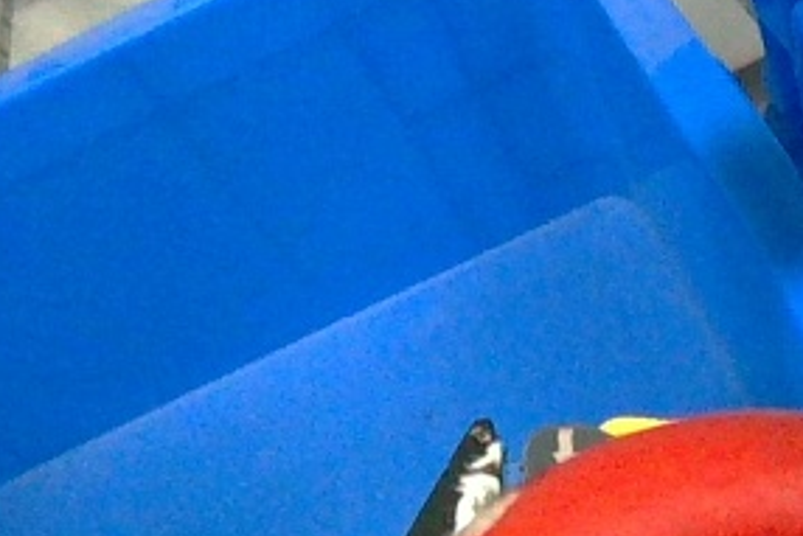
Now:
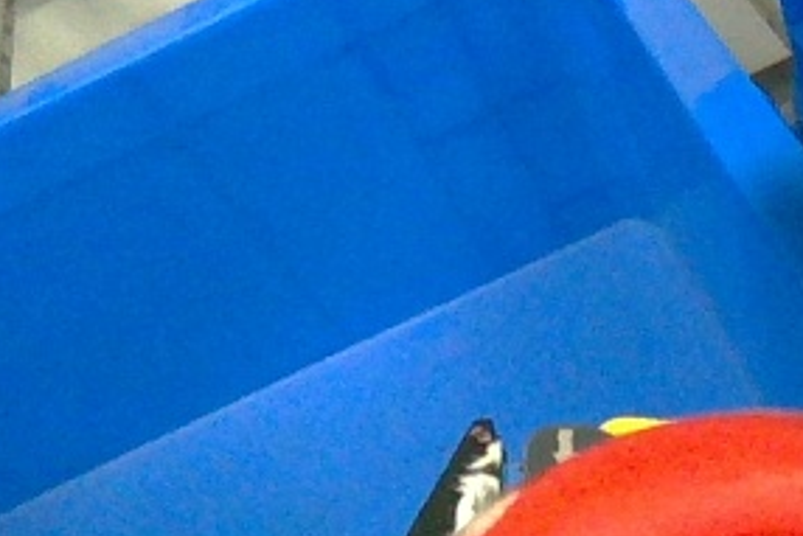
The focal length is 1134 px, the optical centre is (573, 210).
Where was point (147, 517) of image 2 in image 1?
[143, 486]
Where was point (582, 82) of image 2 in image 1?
[560, 62]
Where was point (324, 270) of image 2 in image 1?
[313, 246]
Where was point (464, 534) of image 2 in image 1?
on the gripper
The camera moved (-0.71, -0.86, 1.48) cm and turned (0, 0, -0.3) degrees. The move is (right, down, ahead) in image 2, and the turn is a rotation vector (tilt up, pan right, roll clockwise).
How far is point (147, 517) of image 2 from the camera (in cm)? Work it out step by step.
Same point in image 1: (143, 486)
Lens distortion: small
With the camera's turn undone = (143, 486) rotated by (0, 0, 0.3) degrees = (142, 484)
Disparity in y = 484 − 517 = -33 px
Pixels from centre = 484 − 210 = 274 px
Depth = (focal length × move down − pixels from centre × move ahead) ÷ disparity = (1134 × (-0.86) − 274 × 1.48) ÷ (-33) = (-975.24 − 405.52) ÷ (-33) = -1380.76 ÷ (-33) = 41.8 cm
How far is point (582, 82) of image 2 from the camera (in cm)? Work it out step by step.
Same point in image 1: (560, 62)
Lens distortion: small
With the camera's turn undone = (560, 62) rotated by (0, 0, 0.3) degrees = (561, 62)
Disparity in x = 561 − 582 = -21 px
Pixels from centre = 561 − 573 = -12 px
Depth = (focal length × move right − pixels from centre × move ahead) ÷ disparity = (1134 × (-0.71) − (-12) × 1.48) ÷ (-21) = (-805.14 − (-17.76)) ÷ (-21) = -787.38 ÷ (-21) = 37.5 cm
